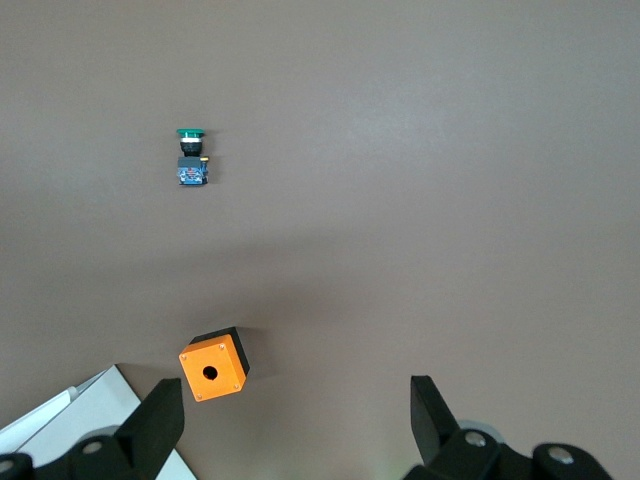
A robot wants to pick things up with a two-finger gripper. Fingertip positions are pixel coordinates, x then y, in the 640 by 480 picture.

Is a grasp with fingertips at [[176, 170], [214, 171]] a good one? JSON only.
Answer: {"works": true}

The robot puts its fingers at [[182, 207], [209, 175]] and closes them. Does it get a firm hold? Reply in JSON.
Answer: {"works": false, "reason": "slips"}

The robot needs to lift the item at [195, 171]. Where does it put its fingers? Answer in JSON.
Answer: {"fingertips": [[193, 144], [198, 197]]}

